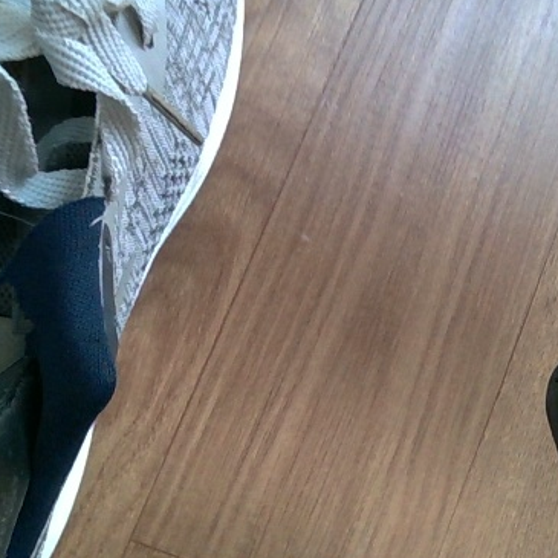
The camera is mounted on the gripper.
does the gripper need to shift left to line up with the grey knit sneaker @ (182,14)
yes

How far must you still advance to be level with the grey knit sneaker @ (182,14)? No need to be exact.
7 cm

